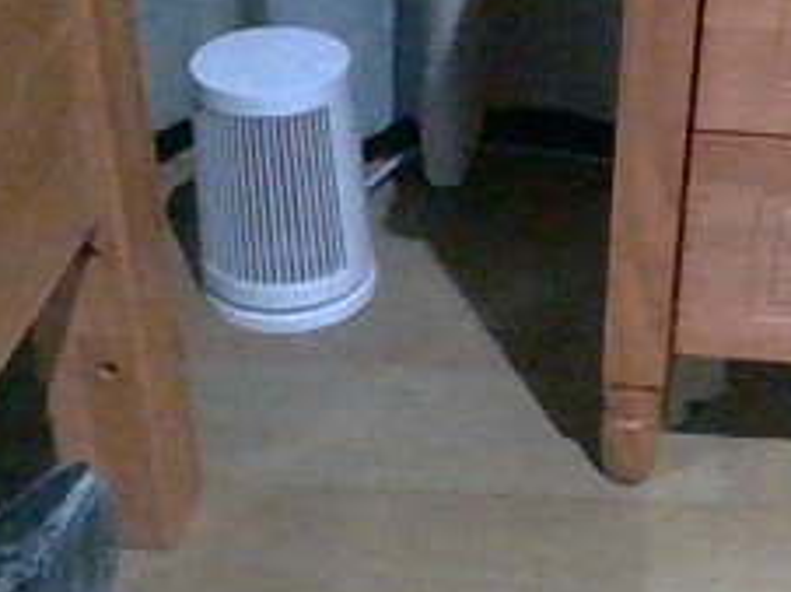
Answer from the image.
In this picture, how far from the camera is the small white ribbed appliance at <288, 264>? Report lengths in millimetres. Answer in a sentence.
The small white ribbed appliance at <288, 264> lies at roughly 983 mm from the camera.
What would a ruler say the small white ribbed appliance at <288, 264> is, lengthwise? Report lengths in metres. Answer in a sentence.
At its longest, the small white ribbed appliance at <288, 264> measures roughly 0.218 m.
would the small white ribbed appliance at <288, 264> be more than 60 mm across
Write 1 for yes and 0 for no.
1
